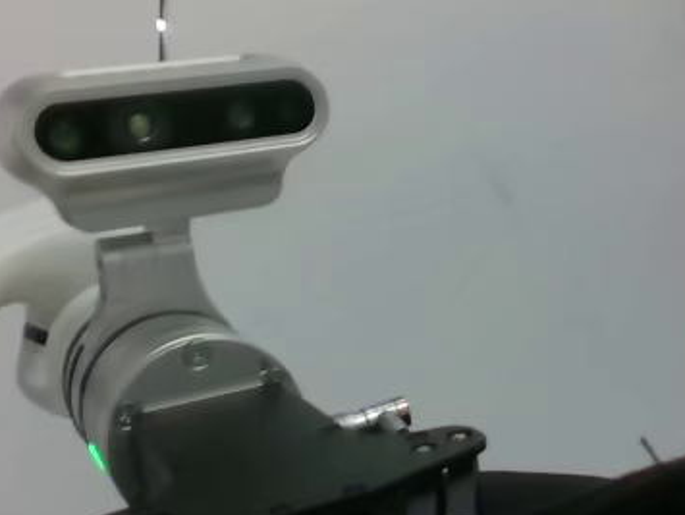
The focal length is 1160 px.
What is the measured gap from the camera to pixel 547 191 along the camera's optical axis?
0.838 m

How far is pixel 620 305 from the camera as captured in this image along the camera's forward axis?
84.0cm

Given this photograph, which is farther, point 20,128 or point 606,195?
point 606,195

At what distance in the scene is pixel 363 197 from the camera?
2.644 ft

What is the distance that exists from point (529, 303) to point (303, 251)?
166 millimetres

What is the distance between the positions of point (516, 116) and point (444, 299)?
0.144 m

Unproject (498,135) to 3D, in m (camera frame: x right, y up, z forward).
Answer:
(0.111, 0.087, 0.835)

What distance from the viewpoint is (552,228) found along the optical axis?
2.740 ft

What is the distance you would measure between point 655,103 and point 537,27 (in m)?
0.106

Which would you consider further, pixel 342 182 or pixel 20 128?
pixel 342 182

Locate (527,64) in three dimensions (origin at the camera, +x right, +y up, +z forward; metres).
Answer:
(0.134, 0.139, 0.848)

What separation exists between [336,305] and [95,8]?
0.800 ft

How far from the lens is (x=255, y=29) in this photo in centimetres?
80.3

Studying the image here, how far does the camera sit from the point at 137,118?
10.54 inches

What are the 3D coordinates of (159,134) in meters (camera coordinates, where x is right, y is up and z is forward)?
(-0.041, 0.027, 0.270)

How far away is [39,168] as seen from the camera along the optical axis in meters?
0.261

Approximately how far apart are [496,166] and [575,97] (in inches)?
3.27

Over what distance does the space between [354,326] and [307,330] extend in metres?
0.032

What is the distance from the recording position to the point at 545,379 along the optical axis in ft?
2.691

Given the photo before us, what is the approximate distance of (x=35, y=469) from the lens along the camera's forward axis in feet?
2.430

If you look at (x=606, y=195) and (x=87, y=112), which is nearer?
(x=87, y=112)
